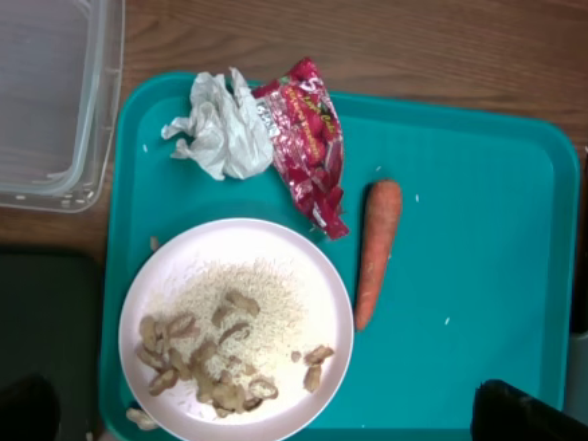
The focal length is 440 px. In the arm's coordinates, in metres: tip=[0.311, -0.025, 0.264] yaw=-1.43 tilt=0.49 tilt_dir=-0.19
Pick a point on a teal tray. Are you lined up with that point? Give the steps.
Teal tray: at (467, 327)
Going straight down, the gripper lands at: (209, 285)
Gap right in the picture ~ 0.237 m
Gap up in the picture ~ -0.041 m
Picture right, in the arm's axes = (cos(yaw), sin(yaw)) = (cos(-1.43), sin(-1.43)) = (0.140, -0.990)
Picture up, in the arm's axes = (-sin(yaw), cos(yaw)) = (0.990, 0.140)
Move = gap right * picture right + gap up * picture up = 0.237 * (0.140, -0.990) + (-0.041) * (0.990, 0.140) = (-0.007, -0.240) m
Target = tip + move = (0.311, -0.025) + (-0.007, -0.240) = (0.304, -0.265) m
Length of the move = sqrt((-0.007)**2 + (-0.240)**2) = 0.240 m
Lined up (within 0.02 m)? 0.240 >= 0.02, so no
